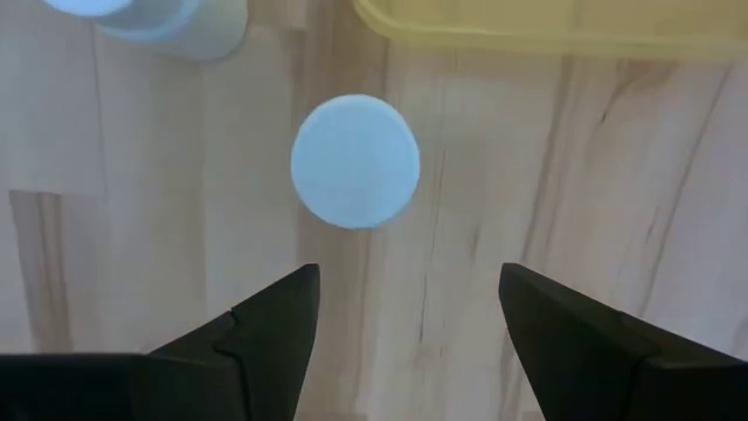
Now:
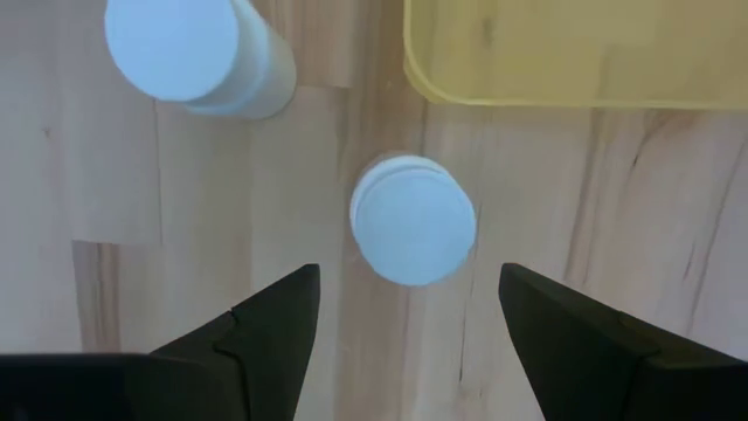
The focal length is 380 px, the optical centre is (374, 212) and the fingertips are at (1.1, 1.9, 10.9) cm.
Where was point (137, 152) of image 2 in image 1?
[76, 92]
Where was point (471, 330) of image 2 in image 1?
[432, 287]
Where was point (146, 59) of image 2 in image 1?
out of view
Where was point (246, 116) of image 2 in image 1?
[190, 52]
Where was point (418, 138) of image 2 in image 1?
[379, 85]
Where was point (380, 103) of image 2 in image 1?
[336, 45]
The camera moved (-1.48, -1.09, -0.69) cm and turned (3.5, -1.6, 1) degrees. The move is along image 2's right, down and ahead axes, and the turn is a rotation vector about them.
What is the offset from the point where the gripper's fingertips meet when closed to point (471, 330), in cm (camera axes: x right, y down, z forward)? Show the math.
Same point in image 1: (432, 287)
Lens distortion: small
Without the rotation = (432, 287) rotated by (-3.5, 1.6, -1) degrees = (445, 311)
Shift in x = 445 - 471 = -26 px
Pixels from centre = 445 - 374 = 71 px
Depth = (focal length × move right - pixels from centre × move ahead) / shift = (380 × (-1.48) - 71 × (-0.69)) / (-26) = (-562.4 - (-48.99)) / (-26) = -513.41 / (-26) = 19.7 cm
Right of the camera = (x - centre x) × depth / focal length = (471 - 374) × 19.7 / 380 = 5.0 cm
Down from the camera = (y - centre y) × depth / focal length = (330 - 212) × 19.7 / 380 = 6.1 cm
Offset = (right, down, depth) - fingertips = (5.0, 6.1, 19.7) - (1.1, 1.9, 10.9) = (3.9, 4.2, 8.8) cm
Between the fingers? no
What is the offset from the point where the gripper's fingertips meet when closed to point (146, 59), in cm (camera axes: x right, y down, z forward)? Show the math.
Same point in image 1: out of view, so can't triangulate
Depth by eye ≈ 10.1 cm
Right of the camera = (x - centre x) × depth / focal length = (146 - 374) × 10.1 / 380 = -6.1 cm
Down from the camera = (y - centre y) × depth / focal length = (59 - 212) × 10.1 / 380 = -4.1 cm
Offset = (right, down, depth) - fingertips = (-6.1, -4.1, 10.1) - (1.1, 1.9, 10.9) = (-7.2, -6.0, -0.8) cm
Between the fingers? no
